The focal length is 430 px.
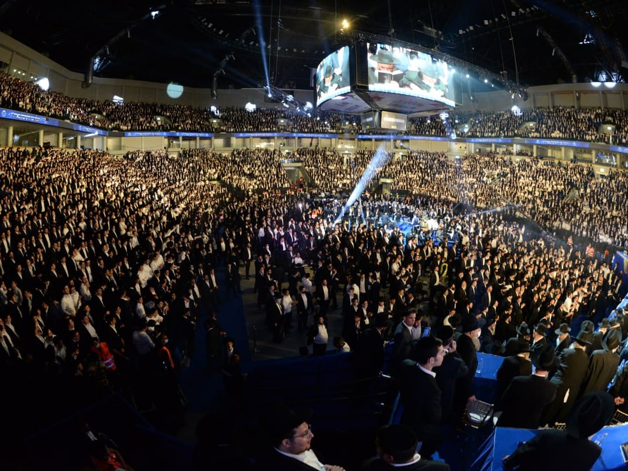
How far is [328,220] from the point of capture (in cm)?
2243

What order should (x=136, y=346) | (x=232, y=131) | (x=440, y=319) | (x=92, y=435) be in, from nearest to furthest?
(x=92, y=435), (x=136, y=346), (x=440, y=319), (x=232, y=131)

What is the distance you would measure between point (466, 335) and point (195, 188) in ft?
77.7

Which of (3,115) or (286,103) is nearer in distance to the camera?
(3,115)

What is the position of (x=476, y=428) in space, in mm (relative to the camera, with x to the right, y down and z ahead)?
(1734, 2064, 4656)

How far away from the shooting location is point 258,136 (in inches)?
1808

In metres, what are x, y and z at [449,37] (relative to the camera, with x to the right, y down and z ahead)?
(9.97, -14.53, 31.98)

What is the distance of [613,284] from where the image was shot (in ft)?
42.2

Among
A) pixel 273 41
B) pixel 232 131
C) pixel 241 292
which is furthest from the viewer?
pixel 232 131

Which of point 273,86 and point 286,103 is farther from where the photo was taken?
point 286,103

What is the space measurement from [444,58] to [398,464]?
2016cm

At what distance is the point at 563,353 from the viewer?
4641mm

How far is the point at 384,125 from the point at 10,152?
56.9ft

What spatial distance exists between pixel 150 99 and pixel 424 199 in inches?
1207

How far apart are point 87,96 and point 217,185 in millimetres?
16942

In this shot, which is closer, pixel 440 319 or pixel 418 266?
pixel 440 319

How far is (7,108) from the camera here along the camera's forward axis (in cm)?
2012

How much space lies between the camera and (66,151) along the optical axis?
2520 centimetres

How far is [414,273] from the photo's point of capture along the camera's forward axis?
12738 mm

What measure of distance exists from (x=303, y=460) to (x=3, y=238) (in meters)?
9.75

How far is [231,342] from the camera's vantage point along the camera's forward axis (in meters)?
6.61

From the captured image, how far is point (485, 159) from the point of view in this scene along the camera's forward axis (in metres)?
38.9

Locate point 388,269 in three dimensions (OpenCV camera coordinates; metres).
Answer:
(2.17, 0.99, 12.77)
